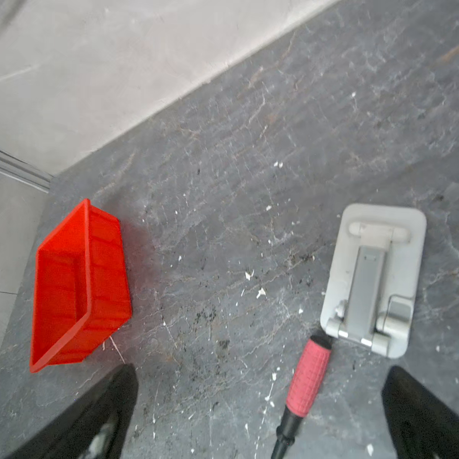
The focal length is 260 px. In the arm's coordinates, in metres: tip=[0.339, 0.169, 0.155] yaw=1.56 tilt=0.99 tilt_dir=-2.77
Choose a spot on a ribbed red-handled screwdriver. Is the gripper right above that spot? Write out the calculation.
Ribbed red-handled screwdriver: pixel (307, 378)
Spot straight below the gripper: (345, 361)
Offset right in the picture ≈ -0.026 m
Offset up in the picture ≈ -0.011 m
Picture right, in the arm's axes = (cos(yaw), sin(yaw)) = (cos(1.56), sin(1.56)) = (0.011, 1.000)
Picture up, in the arm's axes = (-sin(yaw), cos(yaw)) = (-1.000, 0.011)
Move = offset right × picture right + offset up × picture up = -0.026 × (0.011, 1.000) + (-0.011) × (-1.000, 0.011) = (0.011, -0.026) m
Goal = tip + move = (0.339, 0.169) + (0.011, -0.026) = (0.350, 0.143) m
Length of the move = √(0.011² + (-0.026)²) = 0.028 m
Lined up (within 0.02 m)? 0.028 ≥ 0.02, so no
